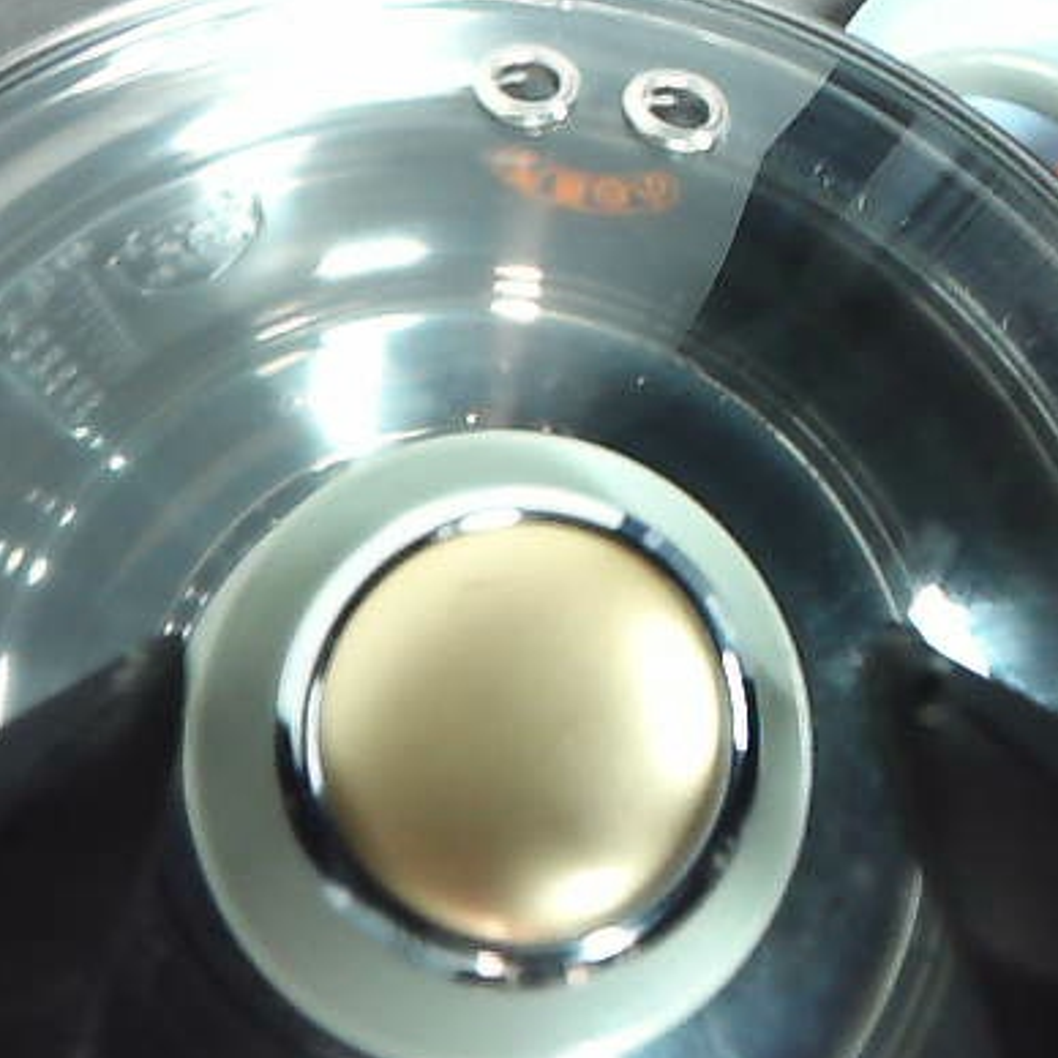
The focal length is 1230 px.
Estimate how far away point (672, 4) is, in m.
0.201
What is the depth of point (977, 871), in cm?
10.7
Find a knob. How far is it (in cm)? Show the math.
Pixel: (530, 740)
Edge pixels: (397, 901), (651, 563)
Size in pixels = sqrt((651 - 397)^2 + (901 - 563)^2) = 423 px
Real size ≈ 3.9 cm
Depth = focal length * real size / size in pixels = 1230 * 3.9 / 423 = 11.3 cm
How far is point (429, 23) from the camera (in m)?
0.198
